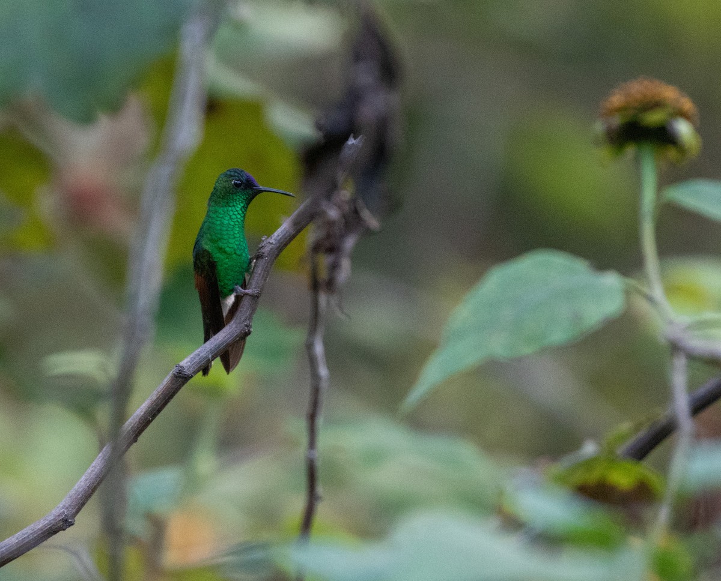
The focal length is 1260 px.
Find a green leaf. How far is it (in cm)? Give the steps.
Location: (523, 313)
Edge pixels: (404, 403), (617, 273)
Span in pixels = √((617 − 404)² + (403 − 273)²) = 250 px
Actual span ≈ 11.6 cm
Depth = focal length × actual span ÷ span in pixels = 1260 × 11.6 ÷ 250 = 58.5 cm
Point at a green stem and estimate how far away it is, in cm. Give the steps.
Location: (651, 228)
Edge pixels: (644, 144), (668, 322)
Span in pixels = √((668 − 644)² + (322 − 144)²) = 180 px
Actual span ≈ 9.4 cm
Depth = focal length × actual span ÷ span in pixels = 1260 × 9.4 ÷ 180 = 65.8 cm
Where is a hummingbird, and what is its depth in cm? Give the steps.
Location: (226, 256)
Edge pixels: (206, 374), (233, 168)
Span in pixels = √((233 − 206)² + (374 − 168)²) = 208 px
Actual span ≈ 8.4 cm
Depth = focal length × actual span ÷ span in pixels = 1260 × 8.4 ÷ 208 = 50.9 cm
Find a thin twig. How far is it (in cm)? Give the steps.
Location: (155, 249)
Edge pixels: (112, 577), (198, 11)
Span in pixels = √((198 − 112)² + (577 − 11)²) = 572 px
Actual span ≈ 24.9 cm
Depth = focal length × actual span ÷ span in pixels = 1260 × 24.9 ÷ 572 = 54.8 cm
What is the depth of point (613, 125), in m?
0.676
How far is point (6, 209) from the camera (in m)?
0.850
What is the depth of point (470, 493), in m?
0.759
